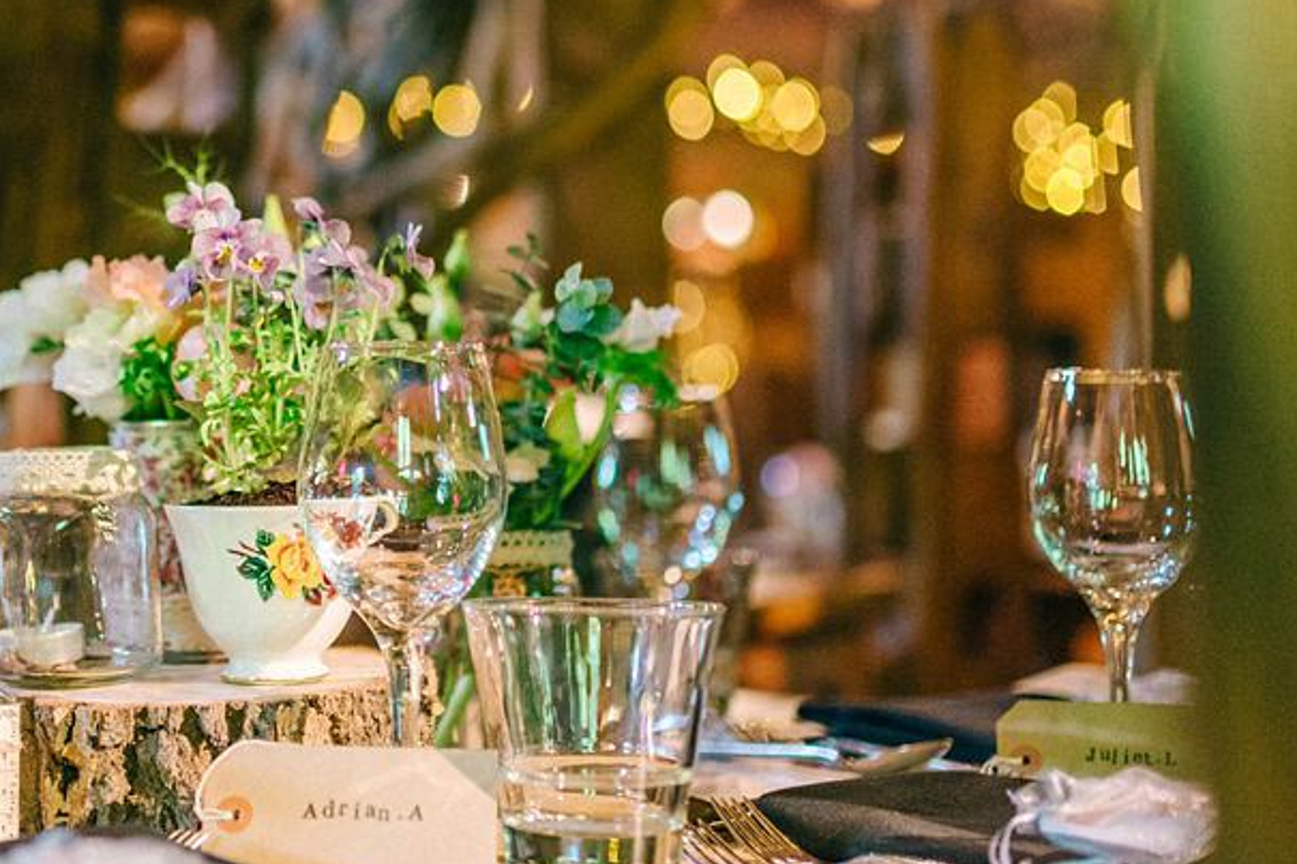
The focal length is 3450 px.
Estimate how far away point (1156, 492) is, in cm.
132.9
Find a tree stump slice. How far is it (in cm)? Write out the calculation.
Pixel: (176, 738)
Edges: (22, 775), (389, 689)
Size in pixels = √((389 - 22)² + (775 - 689)²) = 377 px
Physical size ≈ 13.3 cm
Depth = focal length · physical size / size in pixels = 3450 · 13.3 / 377 = 121.7 cm
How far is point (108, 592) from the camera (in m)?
1.30
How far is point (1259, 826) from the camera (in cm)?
87.7
